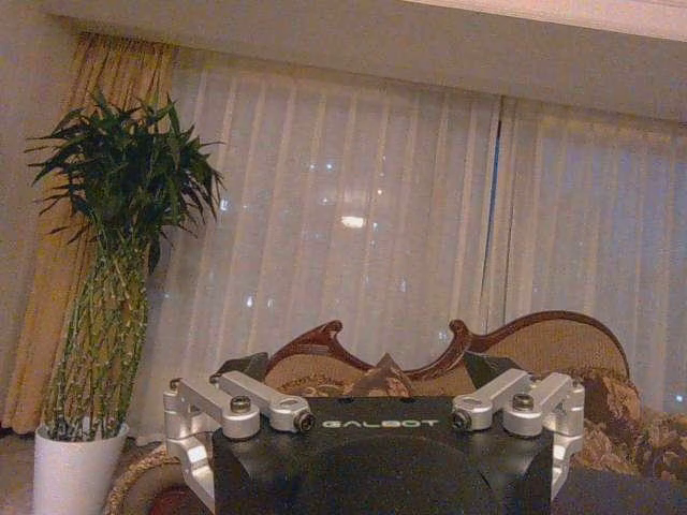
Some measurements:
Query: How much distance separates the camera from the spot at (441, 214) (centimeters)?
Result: ~261.6cm
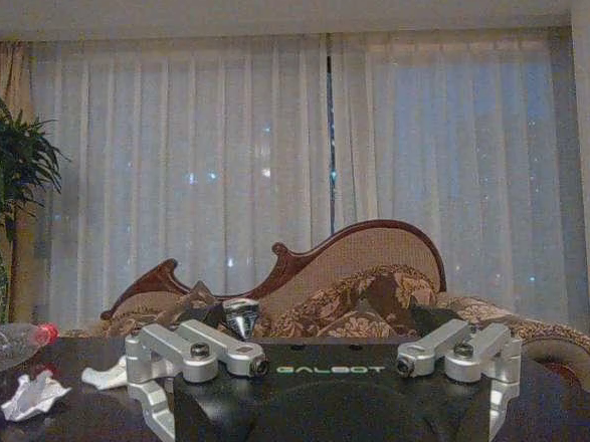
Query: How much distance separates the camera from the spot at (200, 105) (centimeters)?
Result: ~269.7cm
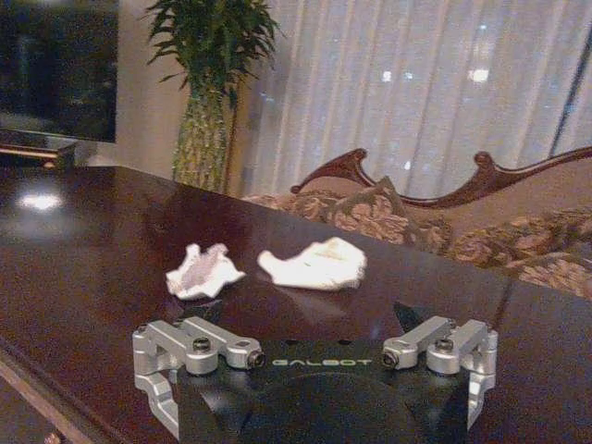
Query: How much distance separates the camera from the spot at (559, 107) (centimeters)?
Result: ~191.4cm
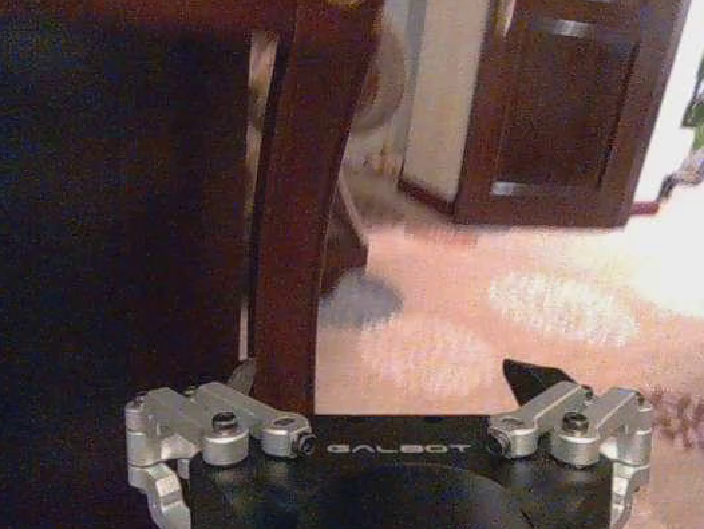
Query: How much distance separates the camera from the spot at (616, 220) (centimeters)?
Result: ~224.5cm
